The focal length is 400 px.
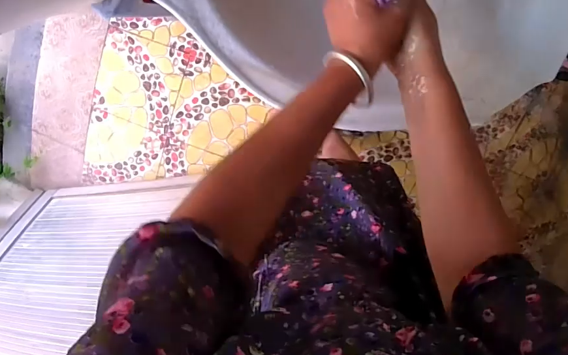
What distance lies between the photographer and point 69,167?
4.691ft

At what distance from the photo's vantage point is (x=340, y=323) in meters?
0.31

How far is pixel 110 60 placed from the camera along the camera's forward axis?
3.985 ft

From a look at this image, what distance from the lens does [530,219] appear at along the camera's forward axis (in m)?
1.55

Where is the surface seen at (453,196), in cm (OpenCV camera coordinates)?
(16.0, 2.2, 36.0)

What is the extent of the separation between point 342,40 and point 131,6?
0.48 meters

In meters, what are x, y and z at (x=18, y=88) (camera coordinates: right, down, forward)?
(-1.046, -0.287, 1.291)

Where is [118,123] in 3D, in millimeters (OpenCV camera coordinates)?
(-587, -170, 1327)

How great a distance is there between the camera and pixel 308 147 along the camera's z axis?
1.181 ft

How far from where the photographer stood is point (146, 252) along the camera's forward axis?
311 mm

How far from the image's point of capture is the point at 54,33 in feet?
3.83

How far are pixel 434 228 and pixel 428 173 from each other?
2.23 inches

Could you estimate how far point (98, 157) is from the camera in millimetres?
1401

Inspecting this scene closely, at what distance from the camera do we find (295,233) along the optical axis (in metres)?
0.72
